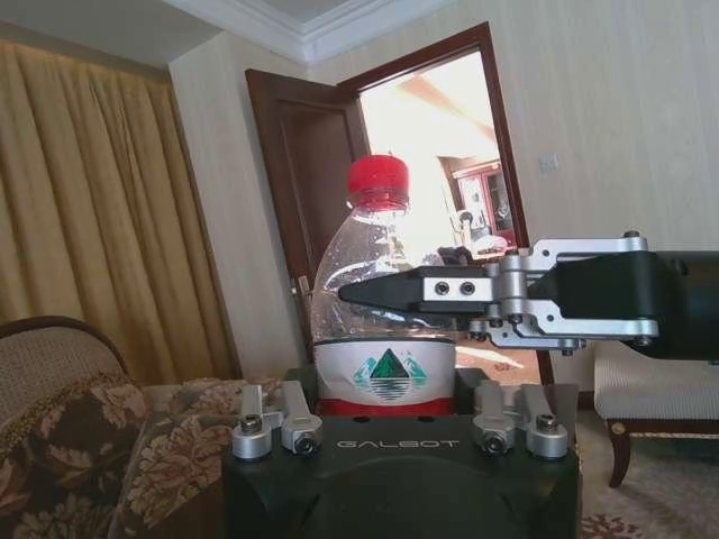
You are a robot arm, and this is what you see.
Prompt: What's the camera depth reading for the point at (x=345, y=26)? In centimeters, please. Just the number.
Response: 257

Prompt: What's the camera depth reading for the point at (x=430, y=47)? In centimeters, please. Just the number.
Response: 236

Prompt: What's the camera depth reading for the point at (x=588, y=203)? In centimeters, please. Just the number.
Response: 213

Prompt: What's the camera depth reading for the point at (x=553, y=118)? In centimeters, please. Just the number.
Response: 214

